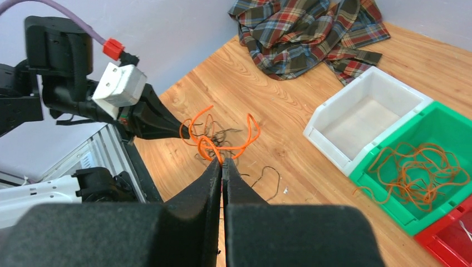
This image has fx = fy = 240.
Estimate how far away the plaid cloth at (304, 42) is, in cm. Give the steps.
Real size ≈ 35.2 cm
Opposite edges: (240, 42), (374, 42)
Size in pixels = 374 - 240 = 134 px
Distance from the camera = focal length · real size / size in pixels = 240 · 35.2 / 134 = 63.0 cm
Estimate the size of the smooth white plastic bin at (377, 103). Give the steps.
Real size ≈ 18.5 cm
Opposite edges: (321, 151), (400, 81)
Size in pixels = √((400 - 321)² + (151 - 81)²) = 106 px
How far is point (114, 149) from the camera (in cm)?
68.9
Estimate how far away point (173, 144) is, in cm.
62.7
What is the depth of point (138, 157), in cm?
65.4
